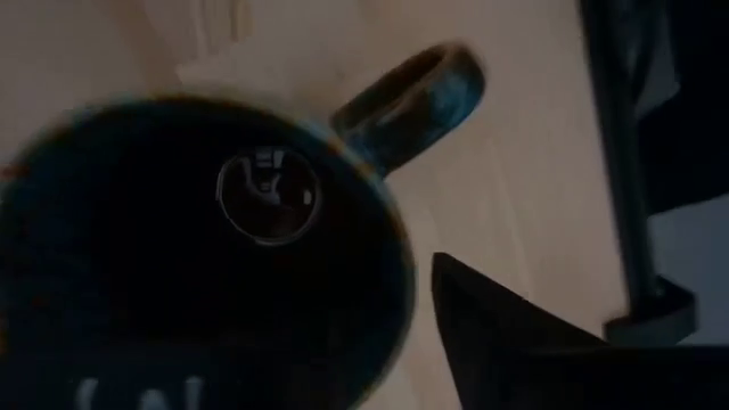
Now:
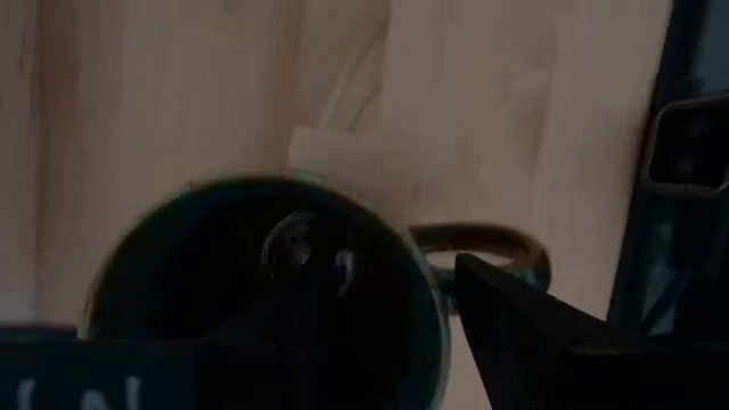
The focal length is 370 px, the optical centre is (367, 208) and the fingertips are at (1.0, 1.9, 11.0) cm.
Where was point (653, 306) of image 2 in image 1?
[637, 58]
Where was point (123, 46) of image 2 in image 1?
out of view
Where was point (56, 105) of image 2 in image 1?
out of view
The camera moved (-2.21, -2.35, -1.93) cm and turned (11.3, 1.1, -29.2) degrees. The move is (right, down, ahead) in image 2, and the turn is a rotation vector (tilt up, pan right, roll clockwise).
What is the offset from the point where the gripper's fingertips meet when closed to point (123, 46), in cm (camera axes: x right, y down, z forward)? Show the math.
Match in image 1: out of view, so can't triangulate
Estimated depth ≈ 19.6 cm
Right of the camera ≈ -13.1 cm
Down from the camera ≈ -8.7 cm
From the fingertips = (right, down, depth) − fingertips = (-13.1, -8.7, 19.6) − (1.0, 1.9, 11.0) = (-14.1, -10.6, 8.6) cm
Would closing now pinch that exact spot? no
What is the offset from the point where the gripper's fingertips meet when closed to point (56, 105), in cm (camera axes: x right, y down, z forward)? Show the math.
Match in image 1: out of view, so can't triangulate
Estimated depth ≈ 20.0 cm
Right of the camera ≈ -17.0 cm
Down from the camera ≈ -5.7 cm
From the fingertips = (right, down, depth) − fingertips = (-17.0, -5.7, 20.0) − (1.0, 1.9, 11.0) = (-18.0, -7.6, 9.0) cm
Would closing now pinch that exact spot? no
